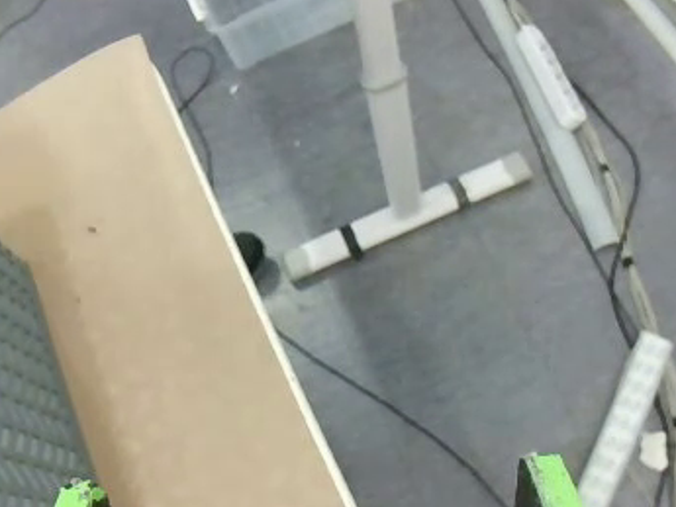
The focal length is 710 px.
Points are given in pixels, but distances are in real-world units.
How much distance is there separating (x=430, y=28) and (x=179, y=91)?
59.8 centimetres

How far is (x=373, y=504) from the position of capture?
1185 millimetres

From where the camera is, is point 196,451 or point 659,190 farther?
point 659,190

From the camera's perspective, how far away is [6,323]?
0.332m

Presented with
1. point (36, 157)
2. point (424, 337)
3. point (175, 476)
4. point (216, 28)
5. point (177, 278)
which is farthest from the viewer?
point (216, 28)

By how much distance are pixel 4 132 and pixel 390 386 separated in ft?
3.054

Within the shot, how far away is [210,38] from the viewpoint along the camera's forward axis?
166.7 centimetres

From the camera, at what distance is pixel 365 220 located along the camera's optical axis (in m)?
1.351

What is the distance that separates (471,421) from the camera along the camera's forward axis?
3.987ft

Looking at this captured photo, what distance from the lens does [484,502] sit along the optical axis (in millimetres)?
1153

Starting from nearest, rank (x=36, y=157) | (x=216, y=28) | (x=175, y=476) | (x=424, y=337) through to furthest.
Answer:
(x=175, y=476) → (x=36, y=157) → (x=424, y=337) → (x=216, y=28)

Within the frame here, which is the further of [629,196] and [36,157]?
[629,196]

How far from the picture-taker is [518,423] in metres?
1.199

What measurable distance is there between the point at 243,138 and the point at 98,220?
1.149 meters

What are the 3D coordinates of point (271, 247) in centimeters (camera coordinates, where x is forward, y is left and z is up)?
(141.5, 13.3, 1.3)

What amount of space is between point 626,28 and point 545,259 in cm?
63.3

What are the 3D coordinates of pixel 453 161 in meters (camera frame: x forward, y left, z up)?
(1.432, -0.235, 0.190)

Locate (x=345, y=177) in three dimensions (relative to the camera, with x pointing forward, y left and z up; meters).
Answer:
(1.452, -0.016, 0.157)

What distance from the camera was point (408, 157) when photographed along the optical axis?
1142 mm

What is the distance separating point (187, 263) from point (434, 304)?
0.968 meters

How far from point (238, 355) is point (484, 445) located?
0.933 m

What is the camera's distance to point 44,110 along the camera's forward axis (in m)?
0.459
